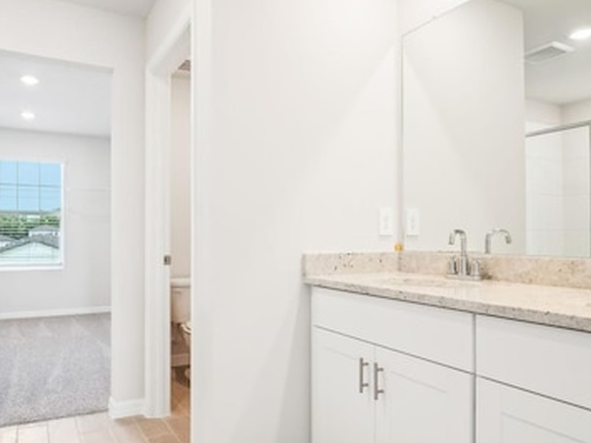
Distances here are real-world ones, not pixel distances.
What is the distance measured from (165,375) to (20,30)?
2188 mm

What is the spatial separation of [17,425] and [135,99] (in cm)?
207

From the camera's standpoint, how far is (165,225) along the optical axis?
2.50 m

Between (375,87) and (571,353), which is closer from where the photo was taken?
(571,353)

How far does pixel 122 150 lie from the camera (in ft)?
8.31

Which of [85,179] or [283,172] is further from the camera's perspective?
[85,179]

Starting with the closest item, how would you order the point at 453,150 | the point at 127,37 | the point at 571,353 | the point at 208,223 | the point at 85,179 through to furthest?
1. the point at 571,353
2. the point at 208,223
3. the point at 453,150
4. the point at 127,37
5. the point at 85,179

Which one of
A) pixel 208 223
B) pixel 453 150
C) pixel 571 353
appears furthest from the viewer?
pixel 453 150

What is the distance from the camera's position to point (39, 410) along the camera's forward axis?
2.41 m

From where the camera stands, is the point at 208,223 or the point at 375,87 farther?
the point at 375,87

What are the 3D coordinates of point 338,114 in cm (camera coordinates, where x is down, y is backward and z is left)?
(-50, -208, -18)

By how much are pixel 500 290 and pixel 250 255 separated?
90cm

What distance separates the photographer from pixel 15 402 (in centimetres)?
251

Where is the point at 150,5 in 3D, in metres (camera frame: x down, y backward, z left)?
(-1.30, -2.48, 0.89)

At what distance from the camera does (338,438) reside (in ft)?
5.76

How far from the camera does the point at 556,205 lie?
1.84 meters

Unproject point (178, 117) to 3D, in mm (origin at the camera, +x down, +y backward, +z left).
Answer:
(-888, -3545, 1019)

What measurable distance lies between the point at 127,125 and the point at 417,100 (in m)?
1.66

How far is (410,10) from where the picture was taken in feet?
7.46

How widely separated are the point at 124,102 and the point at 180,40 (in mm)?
663

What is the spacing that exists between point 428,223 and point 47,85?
12.0ft

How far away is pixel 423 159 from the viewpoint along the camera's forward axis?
2240mm

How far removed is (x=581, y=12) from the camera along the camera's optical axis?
179 cm
